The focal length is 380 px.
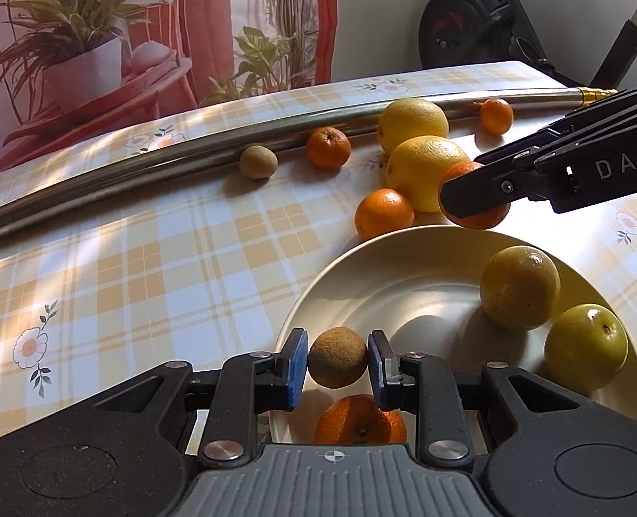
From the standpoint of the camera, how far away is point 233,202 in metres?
0.274

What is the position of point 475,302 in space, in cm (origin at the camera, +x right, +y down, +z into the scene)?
(9.0, 2.6, 20.6)

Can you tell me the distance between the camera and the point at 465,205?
159 mm

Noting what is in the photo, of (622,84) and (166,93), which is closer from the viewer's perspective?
(166,93)

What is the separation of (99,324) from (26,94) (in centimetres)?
43.0

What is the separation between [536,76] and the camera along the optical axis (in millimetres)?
492

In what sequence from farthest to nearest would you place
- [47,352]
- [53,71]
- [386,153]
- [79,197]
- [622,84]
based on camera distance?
[622,84] > [53,71] > [386,153] > [79,197] > [47,352]

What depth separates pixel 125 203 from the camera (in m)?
0.276

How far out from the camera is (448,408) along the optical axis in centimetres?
7.4

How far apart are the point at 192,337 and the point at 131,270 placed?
72mm

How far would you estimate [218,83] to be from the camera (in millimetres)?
709

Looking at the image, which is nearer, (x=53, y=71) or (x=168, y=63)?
(x=53, y=71)

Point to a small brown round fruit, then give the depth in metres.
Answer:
(338, 354), 0.140 metres

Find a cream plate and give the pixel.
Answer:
[445,242]

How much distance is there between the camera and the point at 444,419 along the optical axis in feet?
0.230

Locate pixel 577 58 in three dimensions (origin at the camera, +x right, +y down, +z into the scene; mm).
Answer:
(848, -658, 913)

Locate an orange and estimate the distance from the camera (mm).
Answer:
(361, 420), 127 mm

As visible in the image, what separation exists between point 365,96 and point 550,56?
1.075 m

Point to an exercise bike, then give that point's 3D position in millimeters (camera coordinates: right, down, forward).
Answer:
[485,26], at (503, -705, 920)

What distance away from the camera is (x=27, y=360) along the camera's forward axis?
181mm

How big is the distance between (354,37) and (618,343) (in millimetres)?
1436
